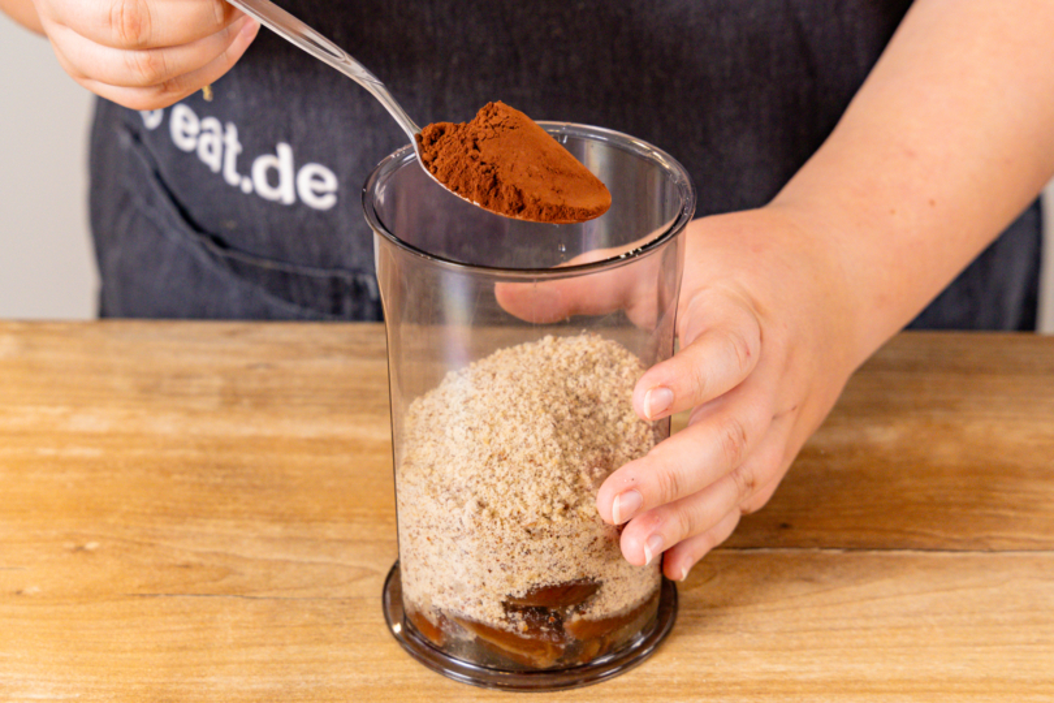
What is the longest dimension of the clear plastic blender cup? 18.1 cm
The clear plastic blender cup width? 8.8 cm
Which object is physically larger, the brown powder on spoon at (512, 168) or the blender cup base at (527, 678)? The blender cup base
